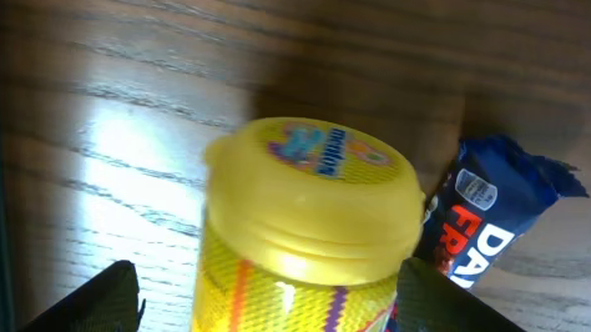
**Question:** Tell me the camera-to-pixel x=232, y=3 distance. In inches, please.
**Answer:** 4.6 in from the camera.

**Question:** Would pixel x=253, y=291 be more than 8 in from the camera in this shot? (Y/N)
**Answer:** N

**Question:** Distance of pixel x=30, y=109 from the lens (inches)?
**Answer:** 5.1 in.

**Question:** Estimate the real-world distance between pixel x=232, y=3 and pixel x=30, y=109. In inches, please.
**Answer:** The distance is about 3.1 in.

